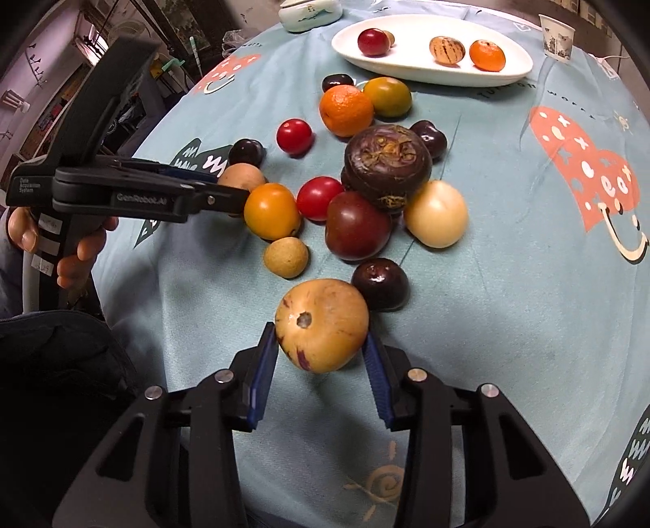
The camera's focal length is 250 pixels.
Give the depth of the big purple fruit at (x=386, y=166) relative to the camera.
0.106 m

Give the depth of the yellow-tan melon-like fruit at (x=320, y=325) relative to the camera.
0.097 m

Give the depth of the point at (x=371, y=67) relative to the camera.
0.187 m

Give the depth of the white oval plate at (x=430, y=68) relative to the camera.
0.148 m

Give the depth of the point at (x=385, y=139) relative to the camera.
0.108 m

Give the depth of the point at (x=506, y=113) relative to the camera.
0.149 m

